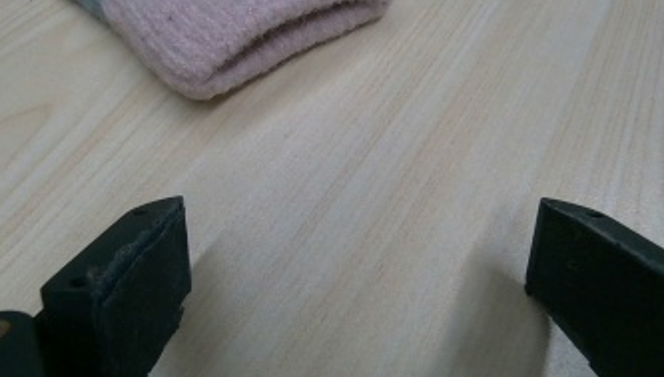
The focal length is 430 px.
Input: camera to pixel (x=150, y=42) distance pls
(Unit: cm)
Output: Looks like 11.7 centimetres.
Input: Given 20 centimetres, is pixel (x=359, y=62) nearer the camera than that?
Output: Yes
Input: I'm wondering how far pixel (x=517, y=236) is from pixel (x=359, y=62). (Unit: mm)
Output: 70 millimetres or so.
